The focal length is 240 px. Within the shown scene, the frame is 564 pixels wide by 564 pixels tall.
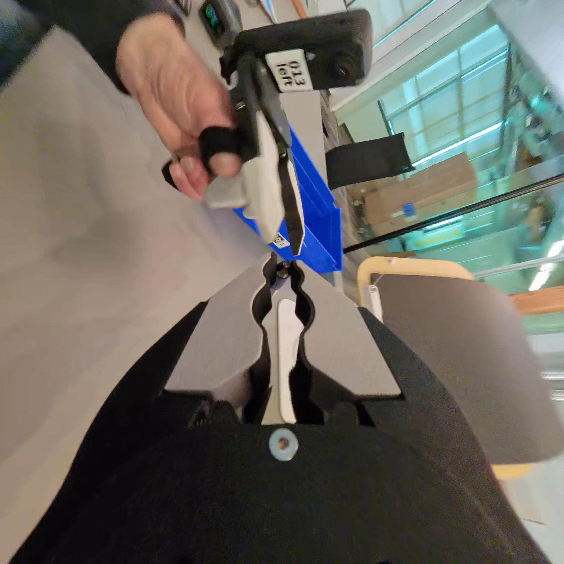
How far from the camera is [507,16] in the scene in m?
3.15

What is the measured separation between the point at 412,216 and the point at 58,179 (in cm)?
419.5

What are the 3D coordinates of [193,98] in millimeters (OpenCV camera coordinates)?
(-67, -139, 180)

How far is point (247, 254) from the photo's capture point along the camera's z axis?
433 mm

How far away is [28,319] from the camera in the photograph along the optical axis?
19.1 centimetres

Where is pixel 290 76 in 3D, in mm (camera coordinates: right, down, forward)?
(7, -174, 200)

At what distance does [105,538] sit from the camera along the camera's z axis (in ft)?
0.12

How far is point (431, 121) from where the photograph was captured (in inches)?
193.78

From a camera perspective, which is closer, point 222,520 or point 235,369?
point 222,520

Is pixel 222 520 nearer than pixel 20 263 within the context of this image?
Yes

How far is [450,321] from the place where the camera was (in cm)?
40.7

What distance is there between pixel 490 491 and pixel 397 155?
4.768ft

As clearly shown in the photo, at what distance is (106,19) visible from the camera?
0.18 m

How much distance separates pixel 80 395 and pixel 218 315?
208 millimetres

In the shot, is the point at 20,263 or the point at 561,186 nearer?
the point at 20,263

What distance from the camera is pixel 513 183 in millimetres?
3840

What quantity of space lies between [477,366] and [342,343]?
0.44m

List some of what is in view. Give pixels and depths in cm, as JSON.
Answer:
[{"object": "pen", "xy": [280, 279], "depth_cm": 13.8}]
